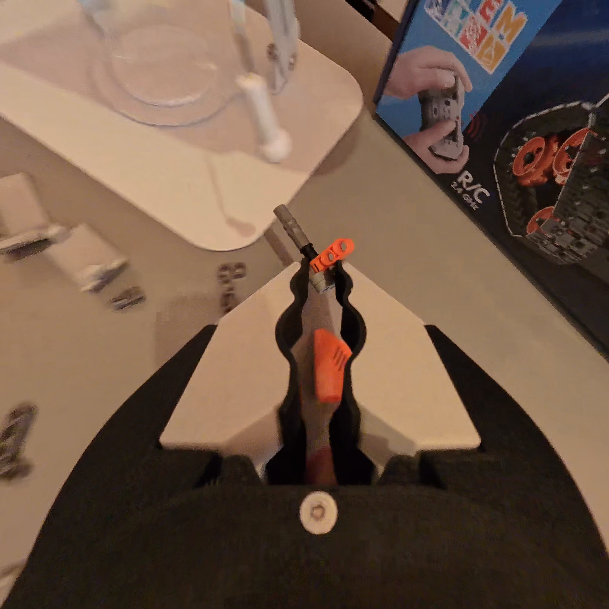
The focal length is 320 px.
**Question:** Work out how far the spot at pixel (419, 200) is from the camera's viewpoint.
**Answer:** 20.7 centimeters

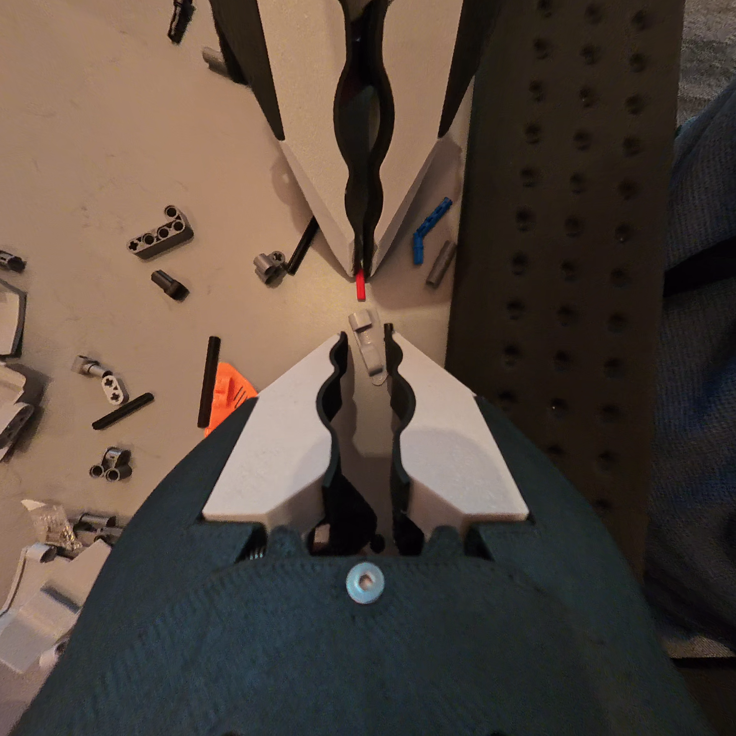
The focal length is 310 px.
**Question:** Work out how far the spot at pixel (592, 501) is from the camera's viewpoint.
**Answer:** 14.0 centimeters

